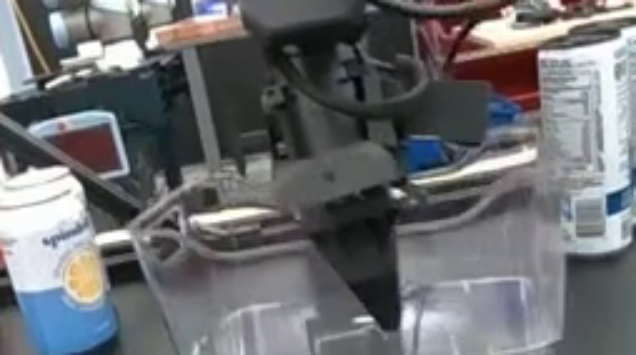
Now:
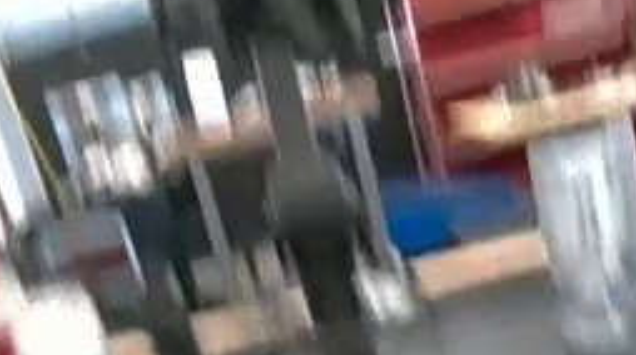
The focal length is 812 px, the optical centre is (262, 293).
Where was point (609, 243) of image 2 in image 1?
[615, 150]
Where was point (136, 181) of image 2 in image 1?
[127, 67]
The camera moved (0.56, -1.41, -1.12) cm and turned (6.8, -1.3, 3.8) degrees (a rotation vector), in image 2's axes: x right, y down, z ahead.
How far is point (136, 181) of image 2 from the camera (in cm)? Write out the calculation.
Match in image 1: (127, 67)
Lens distortion: small
Corrected for the turn = (127, 67) rotated by (-6.8, 1.3, -3.8) degrees = (138, 177)
Disparity in y = 177 - 181 = -4 px, too small to triangulate
Depth ≈ 278.6 cm
